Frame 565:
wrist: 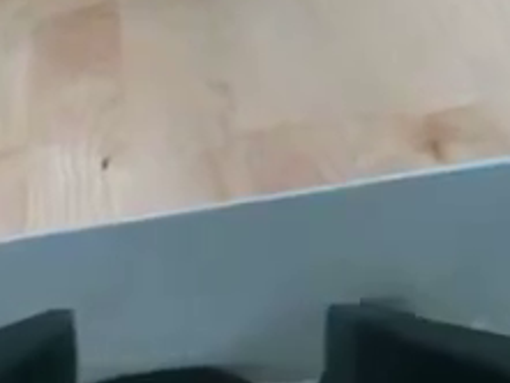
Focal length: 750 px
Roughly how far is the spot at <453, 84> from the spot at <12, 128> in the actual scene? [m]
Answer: 0.191 meters
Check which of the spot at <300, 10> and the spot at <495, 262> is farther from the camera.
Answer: The spot at <300, 10>
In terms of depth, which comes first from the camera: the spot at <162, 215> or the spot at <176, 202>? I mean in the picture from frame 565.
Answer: The spot at <162, 215>
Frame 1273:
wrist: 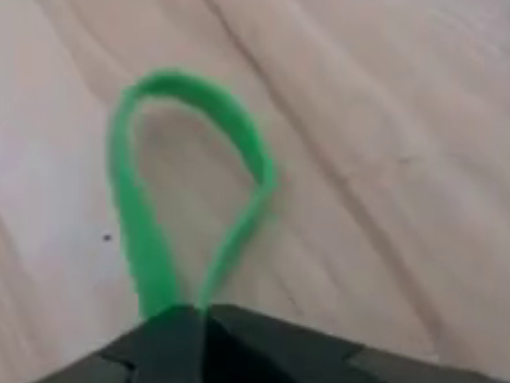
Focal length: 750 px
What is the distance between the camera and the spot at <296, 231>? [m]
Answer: 0.102 meters
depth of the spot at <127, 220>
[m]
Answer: 0.102 meters
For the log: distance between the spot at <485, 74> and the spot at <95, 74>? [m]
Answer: 0.055 meters
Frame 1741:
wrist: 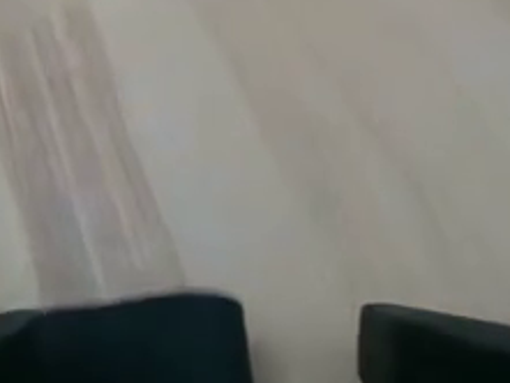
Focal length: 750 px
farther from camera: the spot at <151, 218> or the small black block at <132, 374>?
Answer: The spot at <151, 218>
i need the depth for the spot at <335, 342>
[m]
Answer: 0.114 meters
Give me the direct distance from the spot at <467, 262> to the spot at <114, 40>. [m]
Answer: 0.077 meters
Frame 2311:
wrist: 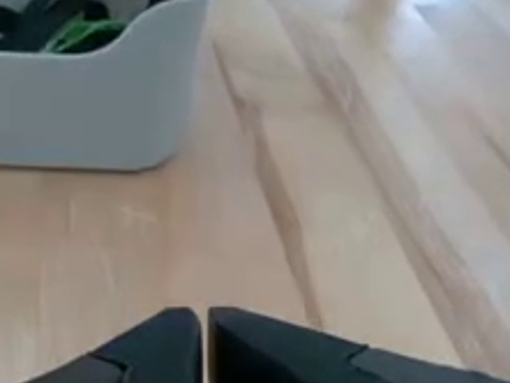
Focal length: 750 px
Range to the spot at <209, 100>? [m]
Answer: 0.376 meters
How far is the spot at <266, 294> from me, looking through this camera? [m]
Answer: 0.274 meters
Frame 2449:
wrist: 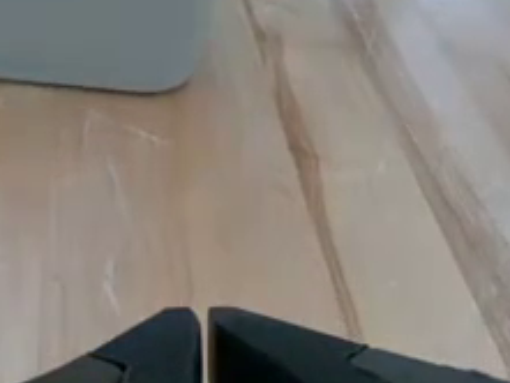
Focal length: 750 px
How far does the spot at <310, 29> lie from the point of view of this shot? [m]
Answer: 0.380 meters
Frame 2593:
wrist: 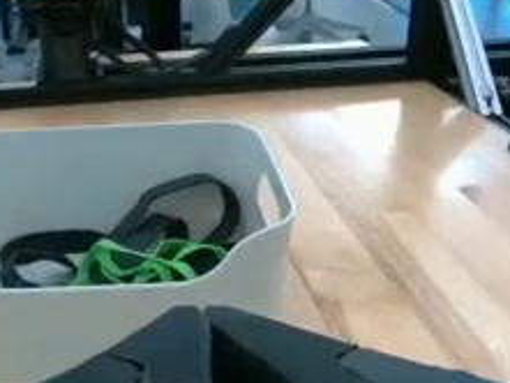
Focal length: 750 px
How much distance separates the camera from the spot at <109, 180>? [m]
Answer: 0.433 meters
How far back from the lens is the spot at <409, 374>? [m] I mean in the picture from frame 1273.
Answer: 0.070 meters
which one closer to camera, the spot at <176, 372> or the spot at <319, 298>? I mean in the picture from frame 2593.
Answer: The spot at <176, 372>
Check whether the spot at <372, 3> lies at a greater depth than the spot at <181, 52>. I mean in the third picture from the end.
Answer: Yep
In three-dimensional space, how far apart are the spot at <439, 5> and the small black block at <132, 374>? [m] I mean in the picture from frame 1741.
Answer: 0.083 meters
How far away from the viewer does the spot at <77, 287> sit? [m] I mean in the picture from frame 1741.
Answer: 0.124 meters
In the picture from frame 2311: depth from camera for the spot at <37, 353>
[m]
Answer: 0.234 meters
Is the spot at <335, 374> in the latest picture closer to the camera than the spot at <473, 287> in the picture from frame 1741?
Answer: Yep
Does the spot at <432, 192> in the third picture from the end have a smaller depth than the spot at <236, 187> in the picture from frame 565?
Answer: Nope
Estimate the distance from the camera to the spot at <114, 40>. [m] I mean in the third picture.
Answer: 0.146 meters
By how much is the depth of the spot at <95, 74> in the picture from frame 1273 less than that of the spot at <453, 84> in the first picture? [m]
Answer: 0.206 meters
